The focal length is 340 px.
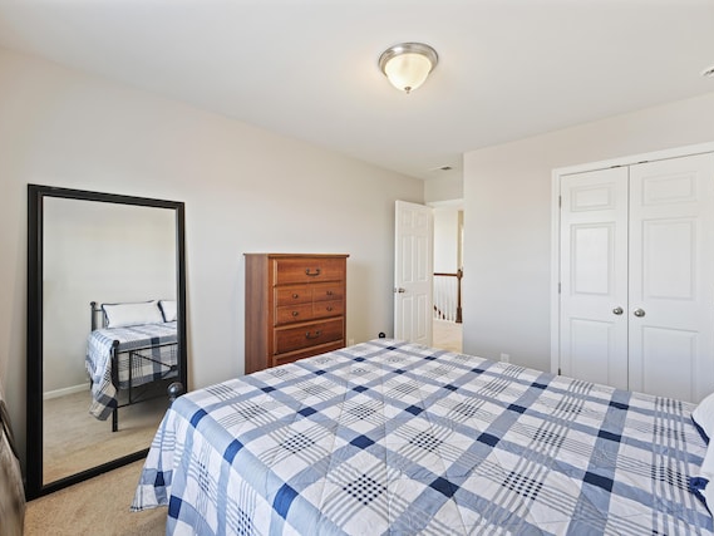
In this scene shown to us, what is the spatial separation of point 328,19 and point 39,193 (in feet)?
6.13

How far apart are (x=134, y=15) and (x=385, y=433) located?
2174mm

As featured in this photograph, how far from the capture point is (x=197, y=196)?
2.62m

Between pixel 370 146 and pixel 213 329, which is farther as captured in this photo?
pixel 370 146

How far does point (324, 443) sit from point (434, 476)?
372 mm

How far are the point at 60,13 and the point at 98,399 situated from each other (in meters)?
2.13

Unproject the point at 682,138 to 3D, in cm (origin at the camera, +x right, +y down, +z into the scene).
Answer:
(235, -94, 237)

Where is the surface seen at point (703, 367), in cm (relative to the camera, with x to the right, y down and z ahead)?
(245, 70, 232)

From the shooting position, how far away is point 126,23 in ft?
5.54

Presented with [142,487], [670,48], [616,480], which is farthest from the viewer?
[670,48]

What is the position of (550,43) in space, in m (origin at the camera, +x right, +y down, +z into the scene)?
(1.03, -1.19, 1.76)

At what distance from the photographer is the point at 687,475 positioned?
36.4 inches

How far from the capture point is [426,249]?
4533 mm

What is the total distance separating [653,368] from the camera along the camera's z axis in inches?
99.2

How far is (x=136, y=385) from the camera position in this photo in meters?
2.34

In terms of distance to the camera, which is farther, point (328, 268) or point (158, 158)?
point (328, 268)

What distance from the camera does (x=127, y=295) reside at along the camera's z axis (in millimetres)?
2264

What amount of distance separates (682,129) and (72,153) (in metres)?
4.09

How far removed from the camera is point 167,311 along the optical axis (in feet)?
8.07

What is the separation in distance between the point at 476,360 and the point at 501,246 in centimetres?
167

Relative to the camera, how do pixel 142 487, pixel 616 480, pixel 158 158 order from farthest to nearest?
pixel 158 158
pixel 142 487
pixel 616 480

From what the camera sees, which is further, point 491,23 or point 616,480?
point 491,23

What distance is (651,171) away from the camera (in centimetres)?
250
